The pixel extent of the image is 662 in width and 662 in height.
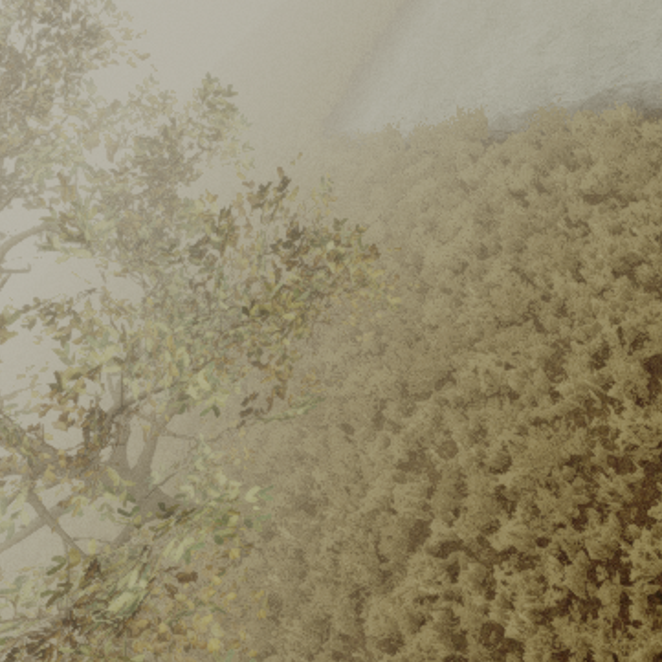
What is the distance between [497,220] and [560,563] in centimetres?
611

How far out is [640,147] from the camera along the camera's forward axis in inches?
338

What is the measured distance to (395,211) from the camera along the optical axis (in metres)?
12.5

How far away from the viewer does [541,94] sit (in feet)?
39.5

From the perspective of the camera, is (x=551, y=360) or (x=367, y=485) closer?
(x=551, y=360)

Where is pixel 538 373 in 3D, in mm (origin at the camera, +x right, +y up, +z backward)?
(2801, -549, -7713)

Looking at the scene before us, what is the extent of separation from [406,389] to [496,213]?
3775 millimetres

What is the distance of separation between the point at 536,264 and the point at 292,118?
16.6 meters

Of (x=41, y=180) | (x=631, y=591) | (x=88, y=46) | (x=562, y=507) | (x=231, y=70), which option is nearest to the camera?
(x=631, y=591)

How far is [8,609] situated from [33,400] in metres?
13.0

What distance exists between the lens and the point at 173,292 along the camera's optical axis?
8.64 m

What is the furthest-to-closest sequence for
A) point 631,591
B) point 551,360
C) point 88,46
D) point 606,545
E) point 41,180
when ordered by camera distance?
point 88,46 → point 551,360 → point 41,180 → point 606,545 → point 631,591

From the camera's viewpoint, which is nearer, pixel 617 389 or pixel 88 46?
pixel 617 389

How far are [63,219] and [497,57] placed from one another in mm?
12233

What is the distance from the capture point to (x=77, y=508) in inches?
233

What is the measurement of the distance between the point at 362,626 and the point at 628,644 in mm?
3587

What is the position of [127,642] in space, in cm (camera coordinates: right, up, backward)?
(-174, -269, -540)

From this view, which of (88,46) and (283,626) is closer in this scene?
(283,626)

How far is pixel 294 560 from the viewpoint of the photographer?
30.2 ft

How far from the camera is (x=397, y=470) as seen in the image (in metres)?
8.70

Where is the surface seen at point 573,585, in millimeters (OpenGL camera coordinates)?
(2557, -2656, -6113)
